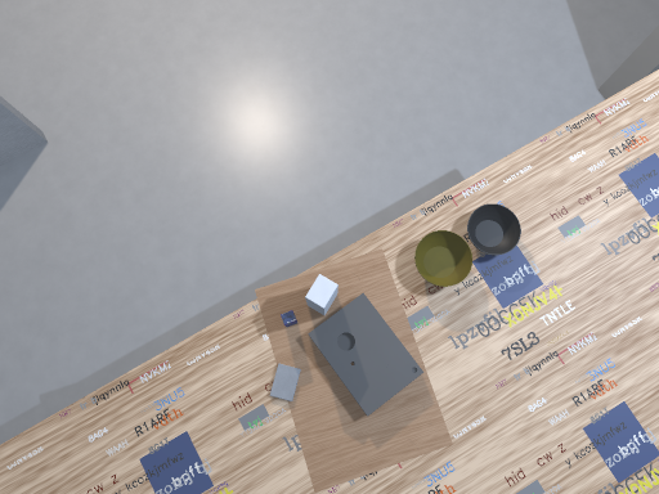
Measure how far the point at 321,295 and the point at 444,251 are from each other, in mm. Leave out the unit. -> 273
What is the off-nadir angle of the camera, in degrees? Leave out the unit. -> 14
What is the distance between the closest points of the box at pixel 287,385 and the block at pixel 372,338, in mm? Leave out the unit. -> 47
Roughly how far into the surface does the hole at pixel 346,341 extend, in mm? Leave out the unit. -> 10
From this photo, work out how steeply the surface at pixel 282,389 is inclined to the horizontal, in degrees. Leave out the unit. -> 0
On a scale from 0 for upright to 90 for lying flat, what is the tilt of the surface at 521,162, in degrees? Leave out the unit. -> 90
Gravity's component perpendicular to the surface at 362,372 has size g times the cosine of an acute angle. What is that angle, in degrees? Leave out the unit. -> 0
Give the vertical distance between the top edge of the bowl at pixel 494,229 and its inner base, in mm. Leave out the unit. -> 31
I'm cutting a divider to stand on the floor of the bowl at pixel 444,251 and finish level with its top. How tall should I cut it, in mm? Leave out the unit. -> 35
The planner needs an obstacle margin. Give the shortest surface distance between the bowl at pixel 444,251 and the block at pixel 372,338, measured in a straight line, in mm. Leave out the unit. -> 103
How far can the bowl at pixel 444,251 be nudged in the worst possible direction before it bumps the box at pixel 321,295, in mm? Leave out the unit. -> 150
